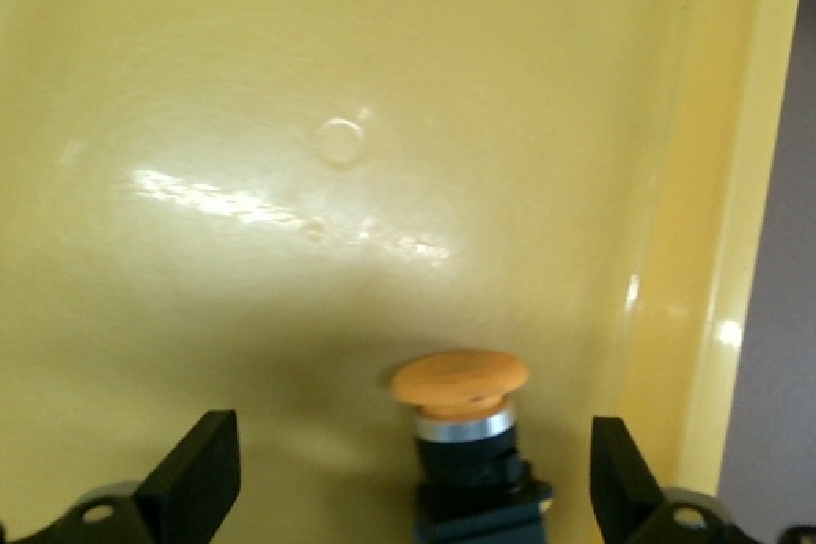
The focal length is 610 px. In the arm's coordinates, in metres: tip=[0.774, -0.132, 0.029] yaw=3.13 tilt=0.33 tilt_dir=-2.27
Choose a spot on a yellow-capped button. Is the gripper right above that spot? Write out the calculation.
Yellow-capped button: pixel (463, 445)
Spot straight below the gripper: (415, 425)
Gap right in the picture ≈ 0.012 m
Gap up in the picture ≈ -0.005 m
Picture right, in the arm's axes = (cos(yaw), sin(yaw)) = (cos(3.13), sin(3.13)) = (-1.000, 0.012)
Picture up, in the arm's axes = (-sin(yaw), cos(yaw)) = (-0.012, -1.000)
Move = gap right × picture right + gap up × picture up = 0.012 × (-1.000, 0.012) + (-0.005) × (-0.012, -1.000) = (-0.012, 0.005) m
Target = tip + move = (0.774, -0.132) + (-0.012, 0.005) = (0.762, -0.127) m
Distance to move = √((-0.012)² + 0.005²) = 0.013 m
Lined up (within 0.02 m)? 0.013 < 0.02, so yes
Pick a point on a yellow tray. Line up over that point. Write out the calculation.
Yellow tray: pixel (345, 65)
Spot straight below the gripper: (415, 425)
Gap right in the picture ≈ -0.020 m
Gap up in the picture ≈ 0.111 m
Picture right, in the arm's axes = (cos(yaw), sin(yaw)) = (cos(3.13), sin(3.13)) = (-1.000, 0.012)
Picture up, in the arm's axes = (-sin(yaw), cos(yaw)) = (-0.012, -1.000)
Move = gap right × picture right + gap up × picture up = -0.020 × (-1.000, 0.012) + 0.111 × (-0.012, -1.000) = (0.019, -0.111) m
Target = tip + move = (0.774, -0.132) + (0.019, -0.111) = (0.793, -0.243) m
Distance to move = √(0.019² + (-0.111)²) = 0.113 m
Lined up before the move (within 0.02 m)? 0.113 ≥ 0.02, so no
